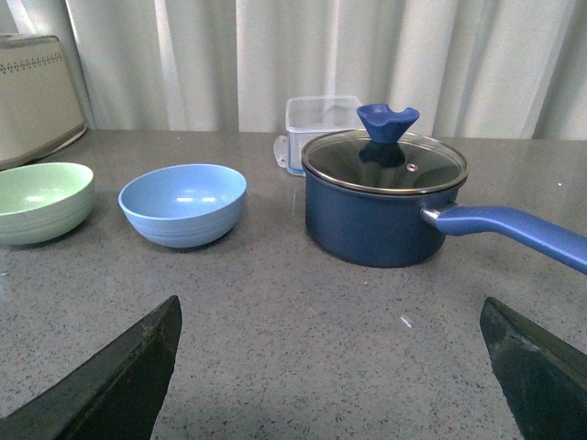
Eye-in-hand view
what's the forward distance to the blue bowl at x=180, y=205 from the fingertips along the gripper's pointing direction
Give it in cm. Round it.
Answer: About 32cm.
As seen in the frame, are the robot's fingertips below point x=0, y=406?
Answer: No.
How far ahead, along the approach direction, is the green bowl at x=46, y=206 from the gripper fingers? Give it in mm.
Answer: About 247mm.
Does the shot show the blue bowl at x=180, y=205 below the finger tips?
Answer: No.
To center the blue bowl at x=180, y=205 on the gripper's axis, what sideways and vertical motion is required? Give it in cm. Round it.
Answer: 15cm to the left / 13cm down.
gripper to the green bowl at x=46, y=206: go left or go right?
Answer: Left.
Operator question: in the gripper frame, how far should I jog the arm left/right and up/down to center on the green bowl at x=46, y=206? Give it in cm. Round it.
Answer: 26cm to the left / 10cm down.
